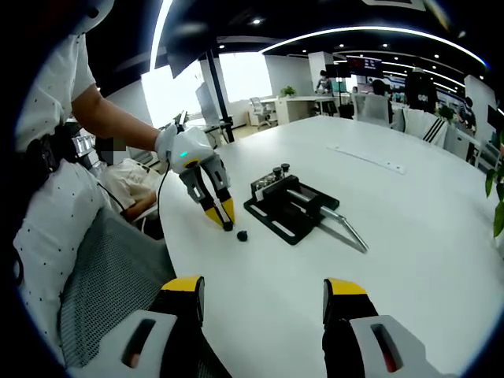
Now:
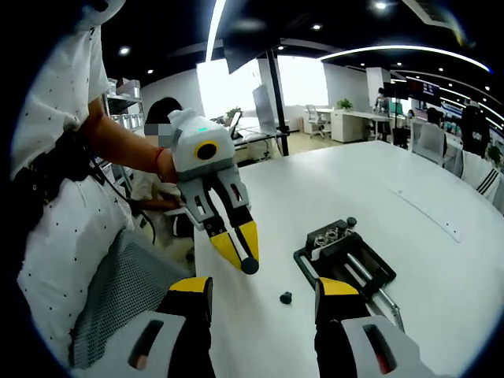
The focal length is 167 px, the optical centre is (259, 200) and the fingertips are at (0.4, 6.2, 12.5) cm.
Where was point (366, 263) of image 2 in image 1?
[306, 194]
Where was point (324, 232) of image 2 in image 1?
[264, 178]
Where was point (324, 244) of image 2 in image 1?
[265, 185]
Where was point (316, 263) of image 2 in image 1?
[263, 203]
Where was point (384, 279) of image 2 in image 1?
[326, 203]
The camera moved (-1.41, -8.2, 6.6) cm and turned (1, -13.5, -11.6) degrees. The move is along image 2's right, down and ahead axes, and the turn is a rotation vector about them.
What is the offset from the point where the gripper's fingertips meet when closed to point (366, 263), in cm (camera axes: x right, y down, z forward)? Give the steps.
In image 1: (306, 194)
Lens distortion: too large to triangulate
Depth ≈ 21.6 cm
Right of the camera ≈ 17.2 cm
Down from the camera ≈ 10.2 cm
Offset = (right, down, depth) - fingertips = (17.2, 10.2, 21.6) - (0.4, 6.2, 12.5) = (16.8, 4.0, 9.1) cm
Would the fingertips close on that exact spot? no
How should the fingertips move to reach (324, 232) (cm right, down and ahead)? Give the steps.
In image 1: (264, 178)
Lens distortion: small
Without the rotation = (264, 178) rotated by (-1, 13.5, 11.6) degrees = (308, 186)
Parallax in y = 186 - 232 = -46 px
Pixels from centre = 186 - 200 = -14 px
Depth = (focal length · move down - pixels from centre · move ahead) / parallax = (167 · (-8.2) - (-14) · 6.6) / (-46) = (-1369.4 - (-92.4)) / (-46) = -1277 / (-46) = 27.8 cm
Right of the camera ≈ 11.6 cm
Down from the camera ≈ 5.8 cm
Offset = (right, down, depth) - fingertips = (11.6, 5.8, 27.8) - (0.4, 6.2, 12.5) = (11.2, -0.4, 15.3) cm
Would the fingertips close on that exact spot? no
